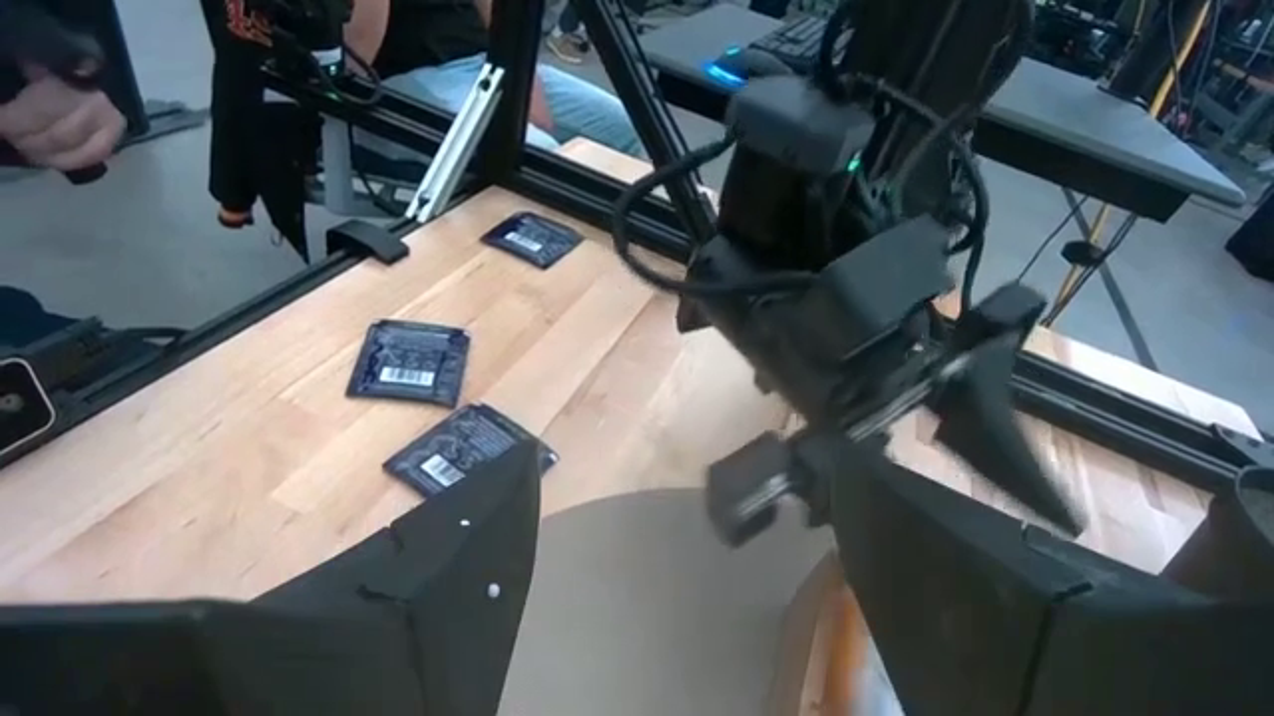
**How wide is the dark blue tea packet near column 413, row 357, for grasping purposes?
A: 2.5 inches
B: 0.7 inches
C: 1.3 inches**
A

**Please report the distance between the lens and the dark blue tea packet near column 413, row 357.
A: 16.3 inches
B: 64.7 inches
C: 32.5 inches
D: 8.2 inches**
A

